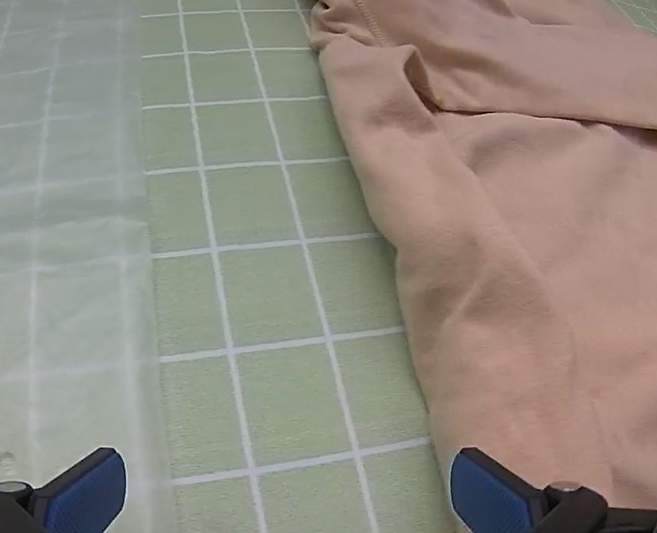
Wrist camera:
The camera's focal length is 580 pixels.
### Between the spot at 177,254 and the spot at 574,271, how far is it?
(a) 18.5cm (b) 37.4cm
(a)

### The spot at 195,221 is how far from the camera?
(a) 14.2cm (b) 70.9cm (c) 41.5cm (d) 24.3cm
(d)

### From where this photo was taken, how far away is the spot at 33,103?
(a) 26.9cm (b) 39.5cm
(a)

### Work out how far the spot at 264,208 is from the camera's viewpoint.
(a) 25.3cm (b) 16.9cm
(a)

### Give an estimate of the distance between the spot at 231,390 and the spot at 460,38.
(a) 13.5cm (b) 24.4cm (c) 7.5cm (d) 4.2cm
(b)

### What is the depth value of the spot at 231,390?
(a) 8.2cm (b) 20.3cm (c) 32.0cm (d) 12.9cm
(b)

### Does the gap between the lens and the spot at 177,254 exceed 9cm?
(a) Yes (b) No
(a)

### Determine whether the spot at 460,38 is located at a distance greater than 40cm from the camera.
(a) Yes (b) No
(b)

